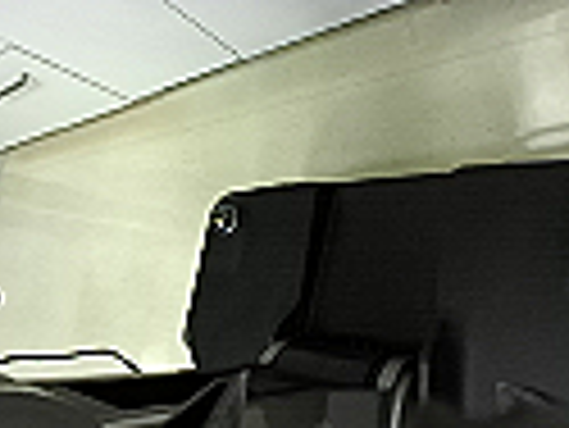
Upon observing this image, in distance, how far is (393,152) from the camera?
33.72 inches

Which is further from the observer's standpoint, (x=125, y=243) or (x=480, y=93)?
(x=125, y=243)

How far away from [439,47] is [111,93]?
976mm

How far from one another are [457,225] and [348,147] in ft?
1.589

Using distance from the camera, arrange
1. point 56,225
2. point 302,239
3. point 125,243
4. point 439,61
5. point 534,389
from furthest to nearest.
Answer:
point 56,225, point 125,243, point 439,61, point 302,239, point 534,389

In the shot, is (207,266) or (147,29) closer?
(207,266)

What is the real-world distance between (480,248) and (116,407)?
387 millimetres

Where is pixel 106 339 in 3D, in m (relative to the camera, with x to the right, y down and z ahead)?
(-0.549, 0.391, 1.320)

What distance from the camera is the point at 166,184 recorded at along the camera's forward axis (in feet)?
4.257

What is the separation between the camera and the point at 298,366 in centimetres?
45.3

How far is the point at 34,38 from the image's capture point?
41.31 inches

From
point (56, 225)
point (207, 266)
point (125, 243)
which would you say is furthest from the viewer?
point (56, 225)

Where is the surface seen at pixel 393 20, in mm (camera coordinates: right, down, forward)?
(248, -440, 916)

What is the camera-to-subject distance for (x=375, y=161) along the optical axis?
87.7 cm

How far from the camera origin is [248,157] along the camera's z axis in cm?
110.1

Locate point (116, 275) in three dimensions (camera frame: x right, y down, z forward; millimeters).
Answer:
(-535, 197, 1356)

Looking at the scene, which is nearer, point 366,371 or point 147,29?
point 366,371

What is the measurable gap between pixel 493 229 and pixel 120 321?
45.79 inches

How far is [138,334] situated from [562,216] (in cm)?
114.1

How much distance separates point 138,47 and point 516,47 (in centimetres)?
86.0

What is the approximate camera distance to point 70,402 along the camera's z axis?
218 millimetres

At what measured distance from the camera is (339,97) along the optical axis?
962 millimetres

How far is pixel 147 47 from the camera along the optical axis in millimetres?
1045
